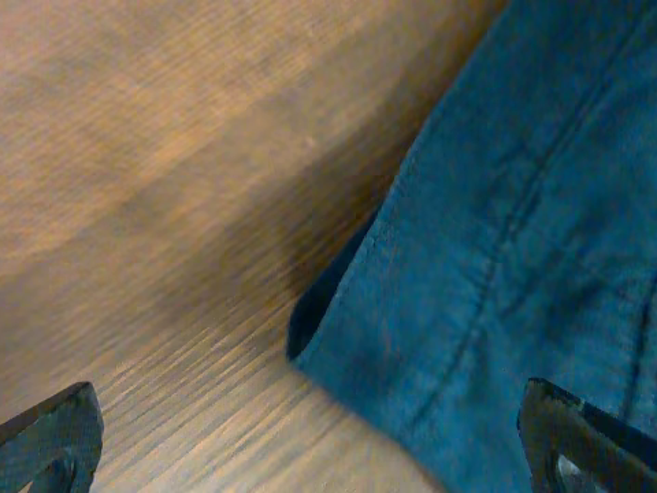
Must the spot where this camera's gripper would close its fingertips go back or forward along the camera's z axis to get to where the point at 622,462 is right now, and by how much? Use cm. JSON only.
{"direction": "back", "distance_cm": 2.8}

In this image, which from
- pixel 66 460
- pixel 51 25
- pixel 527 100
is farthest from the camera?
pixel 527 100

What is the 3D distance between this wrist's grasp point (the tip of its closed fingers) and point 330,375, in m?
0.055

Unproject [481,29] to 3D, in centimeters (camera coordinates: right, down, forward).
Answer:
(5.3, -7.5, 15.5)

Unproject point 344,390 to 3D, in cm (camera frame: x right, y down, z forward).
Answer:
(0.5, 4.9, 15.0)

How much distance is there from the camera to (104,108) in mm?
132

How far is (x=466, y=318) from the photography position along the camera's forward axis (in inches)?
6.13

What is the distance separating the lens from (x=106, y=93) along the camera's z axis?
0.132m

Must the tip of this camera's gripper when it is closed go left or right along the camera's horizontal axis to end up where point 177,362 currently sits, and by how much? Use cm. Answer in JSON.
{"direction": "left", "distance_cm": 4.4}

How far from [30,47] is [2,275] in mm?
68

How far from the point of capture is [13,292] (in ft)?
0.425

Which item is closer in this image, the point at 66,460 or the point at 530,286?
the point at 66,460

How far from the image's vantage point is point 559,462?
84 millimetres

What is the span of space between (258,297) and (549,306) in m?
0.104

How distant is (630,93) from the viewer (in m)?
0.165

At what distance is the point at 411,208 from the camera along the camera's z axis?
150 millimetres

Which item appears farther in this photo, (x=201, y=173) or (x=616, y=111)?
(x=616, y=111)

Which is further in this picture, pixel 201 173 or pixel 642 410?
pixel 642 410

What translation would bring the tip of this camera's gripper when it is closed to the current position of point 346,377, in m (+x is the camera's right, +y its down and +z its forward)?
(0.010, 0.010, 0.055)

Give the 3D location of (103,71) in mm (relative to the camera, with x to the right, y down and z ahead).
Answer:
(-68, -53, 131)

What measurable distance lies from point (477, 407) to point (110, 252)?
0.134m

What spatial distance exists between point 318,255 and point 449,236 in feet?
0.150

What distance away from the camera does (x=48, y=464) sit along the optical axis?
76 mm

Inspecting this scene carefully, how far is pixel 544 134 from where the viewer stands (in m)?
0.159

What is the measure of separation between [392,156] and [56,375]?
0.128m

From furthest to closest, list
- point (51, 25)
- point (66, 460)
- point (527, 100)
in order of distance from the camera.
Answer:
point (527, 100) → point (51, 25) → point (66, 460)
